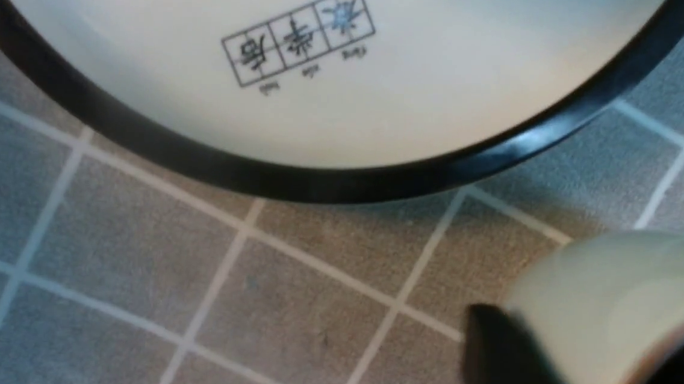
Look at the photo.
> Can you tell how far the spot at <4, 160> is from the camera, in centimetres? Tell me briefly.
Roughly 14.6 cm.
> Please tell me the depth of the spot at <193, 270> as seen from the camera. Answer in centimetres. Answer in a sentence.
That's 15.3 cm.
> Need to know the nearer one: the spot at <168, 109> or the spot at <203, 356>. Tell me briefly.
The spot at <168, 109>, it seems.
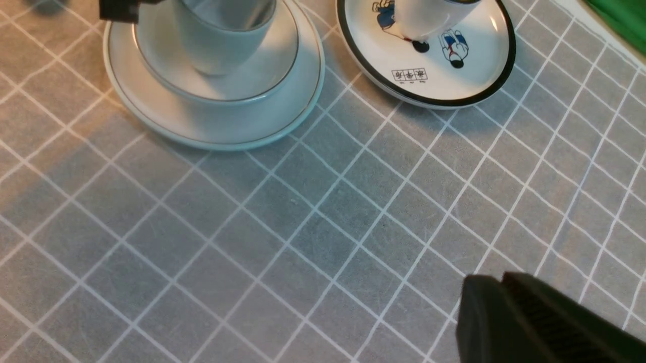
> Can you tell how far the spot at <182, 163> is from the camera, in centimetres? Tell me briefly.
Roughly 37.1 cm.
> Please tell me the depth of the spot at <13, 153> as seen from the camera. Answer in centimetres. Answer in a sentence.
That's 34.3 cm.
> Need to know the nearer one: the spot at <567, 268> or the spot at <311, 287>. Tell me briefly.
The spot at <311, 287>, it seems.
